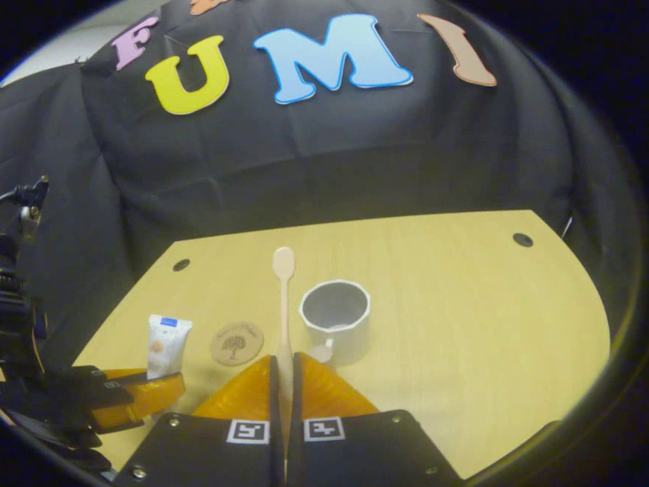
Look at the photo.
Query: Estimate how far from the lens the surface at x=299, y=90 is. A rough figure will do.
Result: 52 centimetres.
Query: Could you estimate how much farther the surface at x=263, y=78 is from the camera than the surface at x=212, y=385? A rough figure will do.
Result: 26 centimetres.
Query: For this image, determine the depth of the surface at x=134, y=111. A rough figure will do.
Result: 56 centimetres.
Query: Looking at this photo, is the surface at x=295, y=347 farther from the camera than the surface at x=374, y=161?
Result: No.
Query: At what distance from the camera does the surface at x=291, y=320 appear? A rough figure will do.
Result: 36 centimetres.
Query: How far is the surface at x=212, y=385 from the surface at x=263, y=78? A rough figure will do.
Result: 81 centimetres.
Query: What's the spatial distance between the surface at x=134, y=111 and the surface at x=291, y=320? A rough figure will do.
Result: 100 centimetres.
